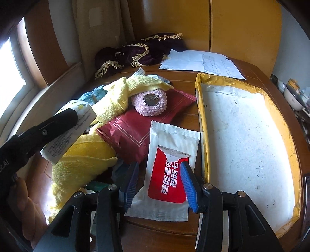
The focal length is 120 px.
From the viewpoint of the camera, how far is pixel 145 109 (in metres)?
0.170

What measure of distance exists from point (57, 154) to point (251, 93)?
1.173 ft

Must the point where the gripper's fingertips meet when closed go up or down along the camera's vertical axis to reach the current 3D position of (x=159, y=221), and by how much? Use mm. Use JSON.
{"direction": "down", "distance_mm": 71}

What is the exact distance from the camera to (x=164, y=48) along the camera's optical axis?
415 millimetres

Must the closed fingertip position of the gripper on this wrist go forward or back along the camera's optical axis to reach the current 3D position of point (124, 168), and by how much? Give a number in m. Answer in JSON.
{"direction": "forward", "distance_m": 0.021}

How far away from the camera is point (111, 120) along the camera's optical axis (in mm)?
185

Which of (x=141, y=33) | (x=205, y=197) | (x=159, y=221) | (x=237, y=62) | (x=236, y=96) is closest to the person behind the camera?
(x=205, y=197)

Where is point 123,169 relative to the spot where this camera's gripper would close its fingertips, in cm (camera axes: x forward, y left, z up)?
(2.0, 4.7, -1.1)

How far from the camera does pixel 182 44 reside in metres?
0.453

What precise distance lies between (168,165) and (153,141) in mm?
31

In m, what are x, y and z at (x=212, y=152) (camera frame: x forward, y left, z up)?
(0.162, -0.080, -0.028)

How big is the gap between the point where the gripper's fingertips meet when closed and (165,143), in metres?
0.027

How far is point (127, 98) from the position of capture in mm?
179

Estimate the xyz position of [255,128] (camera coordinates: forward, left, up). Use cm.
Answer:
(17.6, -19.1, 0.9)

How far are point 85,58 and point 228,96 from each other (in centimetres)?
47.8

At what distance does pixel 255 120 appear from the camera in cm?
18.6

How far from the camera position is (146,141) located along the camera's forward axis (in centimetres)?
16.4

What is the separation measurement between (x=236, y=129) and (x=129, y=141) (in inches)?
7.16

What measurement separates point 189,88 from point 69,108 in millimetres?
253

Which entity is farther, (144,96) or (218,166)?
(144,96)

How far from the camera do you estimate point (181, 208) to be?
12.1 cm

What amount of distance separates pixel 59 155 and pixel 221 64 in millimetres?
540

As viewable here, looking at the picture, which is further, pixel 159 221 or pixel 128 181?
pixel 159 221

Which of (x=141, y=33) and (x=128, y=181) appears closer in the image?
(x=128, y=181)

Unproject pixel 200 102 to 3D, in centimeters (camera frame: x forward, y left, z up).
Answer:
(15.8, -6.0, 4.4)

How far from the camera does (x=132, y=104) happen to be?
188 mm

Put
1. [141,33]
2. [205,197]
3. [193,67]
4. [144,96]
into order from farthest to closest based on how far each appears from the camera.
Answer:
[141,33] > [193,67] > [144,96] > [205,197]
